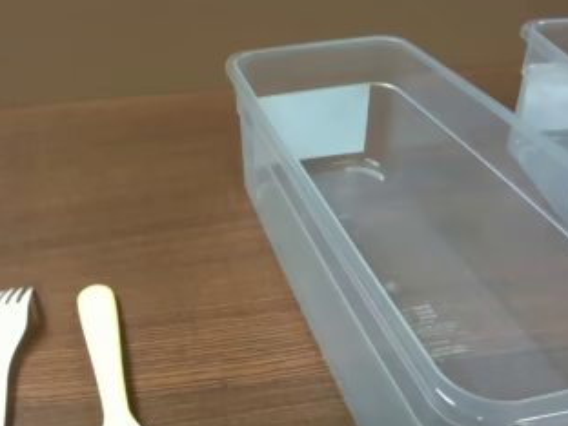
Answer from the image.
Of the spot at pixel x=425, y=161 and the spot at pixel x=110, y=315, the one with the larger depth is the spot at pixel x=425, y=161.
Checking the spot at pixel x=266, y=71 against the spot at pixel x=113, y=308, the one with less depth is the spot at pixel x=113, y=308.
Of the spot at pixel x=530, y=346 and the spot at pixel x=73, y=130, the one with the larger depth is the spot at pixel x=73, y=130.
In camera coordinates, the spot at pixel x=148, y=383 has a depth of 29.7 centimeters.
The actual distance between the spot at pixel x=266, y=71 and the spot at pixel x=113, y=308 is close to 19.2 centimeters.
